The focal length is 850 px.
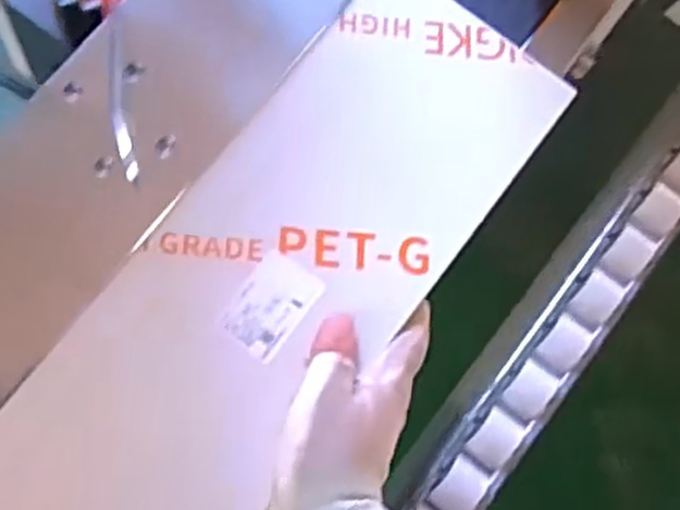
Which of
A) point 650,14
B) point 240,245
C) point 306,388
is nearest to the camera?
point 306,388

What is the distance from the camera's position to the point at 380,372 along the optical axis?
18.84 inches

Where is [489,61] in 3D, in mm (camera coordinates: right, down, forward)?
(96, -125, 570)

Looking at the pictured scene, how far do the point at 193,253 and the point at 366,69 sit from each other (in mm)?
166

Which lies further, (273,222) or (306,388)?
(273,222)

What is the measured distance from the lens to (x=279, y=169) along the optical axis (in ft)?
1.714

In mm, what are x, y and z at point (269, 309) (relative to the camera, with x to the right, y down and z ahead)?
(-42, 33, 499)

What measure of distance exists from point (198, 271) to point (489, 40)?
247 mm

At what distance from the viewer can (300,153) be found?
528 mm

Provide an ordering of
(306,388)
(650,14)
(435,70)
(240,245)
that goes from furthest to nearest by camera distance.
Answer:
(650,14) > (435,70) > (240,245) > (306,388)

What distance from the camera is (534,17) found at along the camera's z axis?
1.974 ft

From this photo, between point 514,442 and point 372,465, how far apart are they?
0.112m

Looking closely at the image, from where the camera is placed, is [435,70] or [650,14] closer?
[435,70]

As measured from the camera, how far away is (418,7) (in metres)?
0.575

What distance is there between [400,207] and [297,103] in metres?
0.091

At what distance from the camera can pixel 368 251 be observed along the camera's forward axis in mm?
522

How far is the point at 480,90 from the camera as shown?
563 mm

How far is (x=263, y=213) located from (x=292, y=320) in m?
0.068

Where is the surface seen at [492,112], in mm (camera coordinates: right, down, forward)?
(96, -90, 558)

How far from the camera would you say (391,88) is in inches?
21.84

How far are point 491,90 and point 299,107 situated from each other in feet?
0.415

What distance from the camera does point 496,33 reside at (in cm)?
57.8

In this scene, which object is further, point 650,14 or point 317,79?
point 650,14
